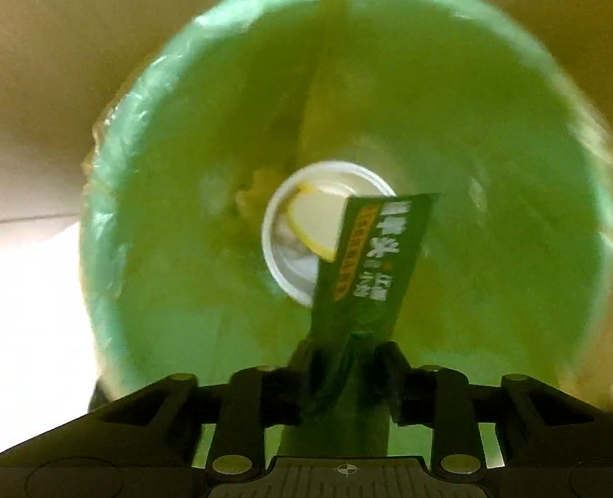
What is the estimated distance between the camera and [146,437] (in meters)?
0.065

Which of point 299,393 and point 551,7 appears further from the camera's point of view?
point 551,7

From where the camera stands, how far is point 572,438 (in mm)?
54

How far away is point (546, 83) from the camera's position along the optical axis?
0.169 m

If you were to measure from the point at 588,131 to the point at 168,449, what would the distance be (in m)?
0.248

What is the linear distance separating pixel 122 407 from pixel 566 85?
25.0 centimetres

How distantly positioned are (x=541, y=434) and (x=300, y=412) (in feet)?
0.202

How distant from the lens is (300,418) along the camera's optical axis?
97mm

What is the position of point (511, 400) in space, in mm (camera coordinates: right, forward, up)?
(47, 74, -35)

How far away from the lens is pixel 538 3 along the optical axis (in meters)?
0.159

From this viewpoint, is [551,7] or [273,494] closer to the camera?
[273,494]

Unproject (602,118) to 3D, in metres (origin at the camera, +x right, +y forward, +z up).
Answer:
(0.180, 0.176, 0.083)

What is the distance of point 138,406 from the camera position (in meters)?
0.079

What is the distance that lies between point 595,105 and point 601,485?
8.95 inches

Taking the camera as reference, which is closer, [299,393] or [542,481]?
[542,481]

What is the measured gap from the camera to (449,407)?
0.077m

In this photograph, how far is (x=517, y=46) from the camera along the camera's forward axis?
162 mm
